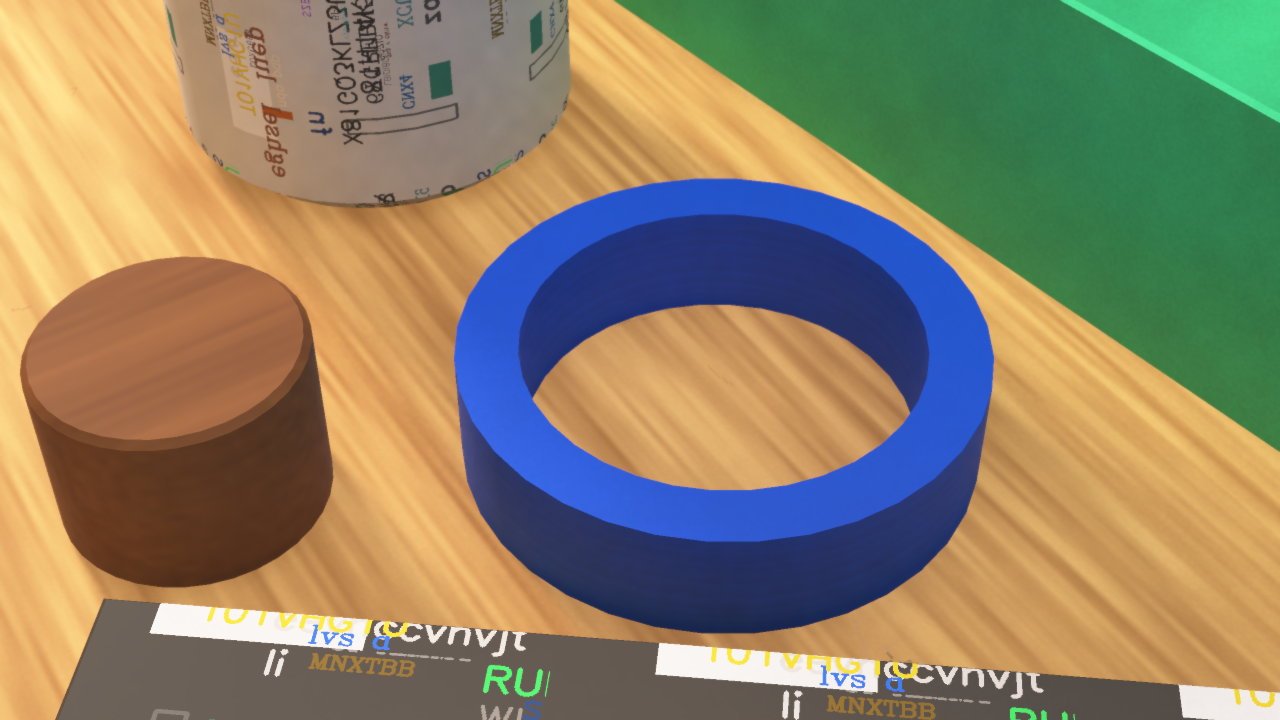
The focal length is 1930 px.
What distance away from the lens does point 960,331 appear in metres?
0.359

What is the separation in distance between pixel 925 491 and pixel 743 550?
34 mm

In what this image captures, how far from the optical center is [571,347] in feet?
1.280

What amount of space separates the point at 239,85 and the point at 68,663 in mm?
132

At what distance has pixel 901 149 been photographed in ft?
1.381

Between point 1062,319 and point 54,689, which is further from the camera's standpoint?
point 1062,319

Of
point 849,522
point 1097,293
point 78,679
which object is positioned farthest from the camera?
point 1097,293

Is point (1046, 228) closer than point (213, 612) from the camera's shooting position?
No

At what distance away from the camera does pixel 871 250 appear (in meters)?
0.376

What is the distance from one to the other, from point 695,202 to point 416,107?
63 millimetres

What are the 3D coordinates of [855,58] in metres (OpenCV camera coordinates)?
(0.047, -0.066, 0.420)

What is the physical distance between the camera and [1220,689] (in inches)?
10.88

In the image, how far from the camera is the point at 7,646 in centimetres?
33.5

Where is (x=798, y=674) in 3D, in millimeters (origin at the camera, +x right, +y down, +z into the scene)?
(23, 45, 278)

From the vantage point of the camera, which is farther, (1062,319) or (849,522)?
(1062,319)

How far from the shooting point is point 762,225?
1.264 ft

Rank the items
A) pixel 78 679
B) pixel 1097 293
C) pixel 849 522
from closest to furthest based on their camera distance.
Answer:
pixel 78 679
pixel 849 522
pixel 1097 293

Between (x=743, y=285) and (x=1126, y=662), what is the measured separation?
113 millimetres

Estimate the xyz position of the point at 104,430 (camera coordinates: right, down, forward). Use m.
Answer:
(-0.089, 0.012, 0.321)

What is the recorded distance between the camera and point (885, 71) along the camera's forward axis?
0.414 metres

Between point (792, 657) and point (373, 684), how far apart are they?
6.1 cm

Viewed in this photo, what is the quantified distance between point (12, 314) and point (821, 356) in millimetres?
167

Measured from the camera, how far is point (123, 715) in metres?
0.273
